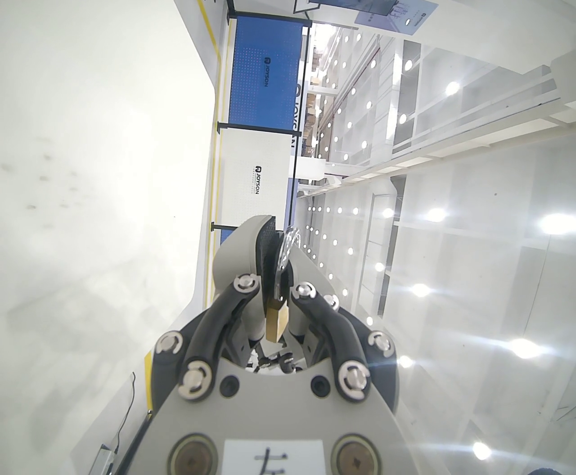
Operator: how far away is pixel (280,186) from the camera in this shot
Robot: I'd say 322.3cm.
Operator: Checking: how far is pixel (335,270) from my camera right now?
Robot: Approximately 1025.7cm.
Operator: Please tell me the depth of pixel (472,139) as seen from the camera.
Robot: Estimated at 494.0cm.
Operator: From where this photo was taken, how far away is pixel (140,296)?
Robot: It's 34.9cm away.
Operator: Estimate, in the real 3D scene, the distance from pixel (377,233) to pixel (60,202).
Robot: Around 914.8cm.
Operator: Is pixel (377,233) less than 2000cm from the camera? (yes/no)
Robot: Yes.
